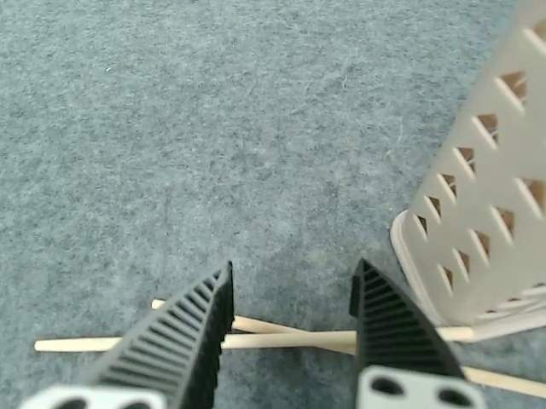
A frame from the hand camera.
<question>Depth to the point at (165, 155), please. Answer in a sentence.</question>
<answer>The point at (165, 155) sits about 208 mm away.</answer>
<question>Need depth of the point at (256, 153) from the camera. Answer in a sentence.</question>
<answer>It's roughly 212 mm from the lens.</answer>
<question>Identify whichever of the point at (106, 13) and the point at (285, 330) lies farther from the camera. Answer in a sentence.</question>
<answer>The point at (106, 13) lies farther out.</answer>
<question>Could you estimate how far the point at (27, 129) is from the camera? Answer in a sentence.</question>
<answer>It's roughly 210 mm from the lens.</answer>
<question>farther from camera: the point at (60, 26) or the point at (500, 329)? Answer in a sentence.</question>
<answer>The point at (60, 26) sits farther back.</answer>
<question>How far is the point at (500, 329) from the point at (256, 153)? Tell me briefly.</question>
<answer>roughly 139 mm</answer>
